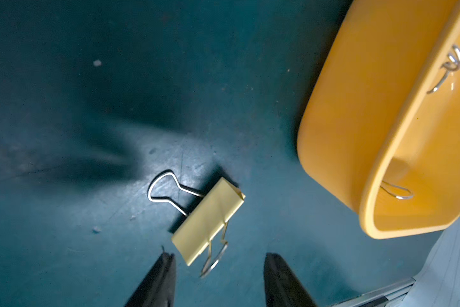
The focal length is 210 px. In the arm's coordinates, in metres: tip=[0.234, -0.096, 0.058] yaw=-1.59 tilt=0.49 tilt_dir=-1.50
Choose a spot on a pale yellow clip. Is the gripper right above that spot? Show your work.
Pale yellow clip: at (207, 220)
Where the gripper would land: (184, 199)
Error right in the image: about 0.010 m
Error up in the image: about -0.011 m
Image right, in the arm's axes = (cos(yaw), sin(yaw)) = (cos(-1.59), sin(-1.59)) = (-0.019, -1.000)
Image up, in the arm's axes = (-sin(yaw), cos(yaw)) = (1.000, -0.019)
Move = error right * image right + error up * image up = 0.010 * (-0.019, -1.000) + (-0.011) * (1.000, -0.019) = (-0.011, -0.010) m
Goal = tip + move = (0.234, -0.096) + (-0.011, -0.010) = (0.223, -0.106) m
Length of the move = sqrt((-0.011)^2 + (-0.010)^2) = 0.015 m
Lined up (within 0.02 m)? 0.015 < 0.02, so yes
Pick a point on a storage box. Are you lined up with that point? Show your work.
Storage box: at (344, 99)
Where the gripper would land: (184, 199)
Error right in the image: about 0.085 m
Error up in the image: about 0.058 m
Image right, in the arm's axes = (cos(yaw), sin(yaw)) = (cos(-1.59), sin(-1.59)) = (-0.019, -1.000)
Image up, in the arm's axes = (-sin(yaw), cos(yaw)) = (1.000, -0.019)
Move = error right * image right + error up * image up = 0.085 * (-0.019, -1.000) + 0.058 * (1.000, -0.019) = (0.056, -0.086) m
Goal = tip + move = (0.234, -0.096) + (0.056, -0.086) = (0.290, -0.182) m
Length of the move = sqrt(0.056^2 + (-0.086)^2) = 0.103 m
Lined up (within 0.02 m)? 0.103 >= 0.02, so no
